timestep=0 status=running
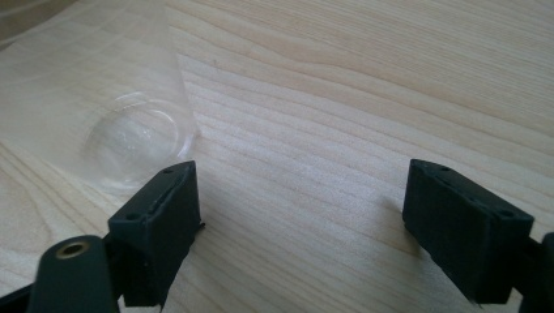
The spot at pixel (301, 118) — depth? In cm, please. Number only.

12.6

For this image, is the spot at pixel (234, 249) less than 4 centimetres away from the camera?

no

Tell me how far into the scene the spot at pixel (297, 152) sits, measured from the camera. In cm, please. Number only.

11.7

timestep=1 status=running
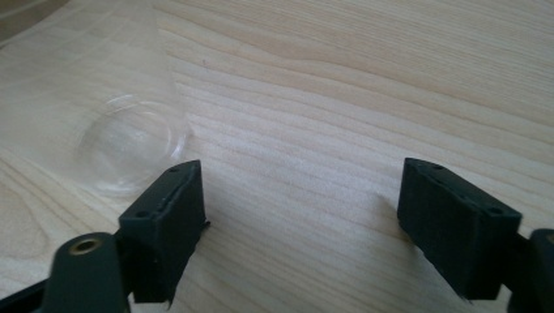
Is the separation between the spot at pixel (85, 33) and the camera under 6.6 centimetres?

no

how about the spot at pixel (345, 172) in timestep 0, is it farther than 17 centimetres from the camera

no

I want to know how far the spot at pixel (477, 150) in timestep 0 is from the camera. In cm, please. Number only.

11.7

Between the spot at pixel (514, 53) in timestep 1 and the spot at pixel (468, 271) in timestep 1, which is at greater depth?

spot at pixel (514, 53) in timestep 1

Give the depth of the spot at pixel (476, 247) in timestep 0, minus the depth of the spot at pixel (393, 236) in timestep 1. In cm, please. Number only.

-3.9

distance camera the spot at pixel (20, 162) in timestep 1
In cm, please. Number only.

11.6

